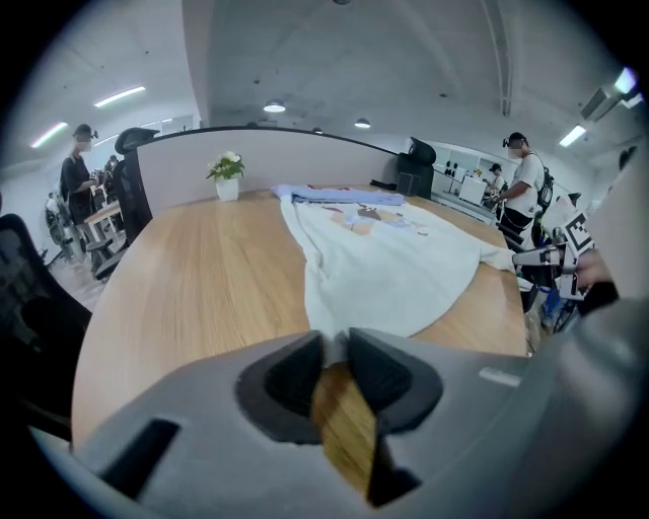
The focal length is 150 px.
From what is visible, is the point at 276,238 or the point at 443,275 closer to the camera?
the point at 443,275

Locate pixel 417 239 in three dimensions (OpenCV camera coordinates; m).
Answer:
(0.165, -0.031, 0.264)

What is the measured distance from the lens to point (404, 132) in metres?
4.116

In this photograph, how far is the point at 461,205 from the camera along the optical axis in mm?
1105

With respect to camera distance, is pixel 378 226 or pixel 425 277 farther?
pixel 378 226

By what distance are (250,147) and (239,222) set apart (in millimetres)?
401

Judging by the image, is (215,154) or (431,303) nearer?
(431,303)

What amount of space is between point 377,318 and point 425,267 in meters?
0.120

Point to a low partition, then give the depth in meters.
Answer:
(305, 157), 0.616 meters

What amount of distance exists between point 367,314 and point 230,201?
0.494 metres

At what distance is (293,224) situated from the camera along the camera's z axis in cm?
27.0

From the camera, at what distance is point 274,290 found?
0.479 ft

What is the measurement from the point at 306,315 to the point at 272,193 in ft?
1.700

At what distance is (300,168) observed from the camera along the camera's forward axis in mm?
632

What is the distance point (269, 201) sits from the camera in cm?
42.1

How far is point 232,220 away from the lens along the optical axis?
288mm

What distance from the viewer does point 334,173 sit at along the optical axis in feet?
2.467

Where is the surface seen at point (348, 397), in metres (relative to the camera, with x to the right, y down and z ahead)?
(0.012, 0.091, 0.077)
